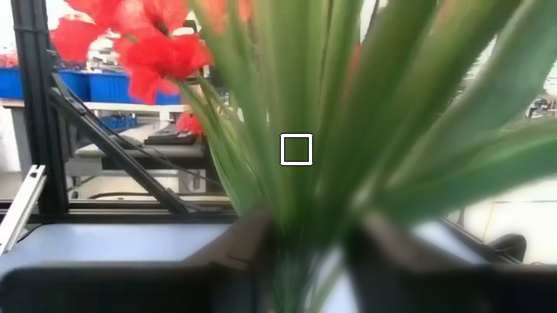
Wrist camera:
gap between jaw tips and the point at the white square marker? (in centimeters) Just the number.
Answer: 3.6
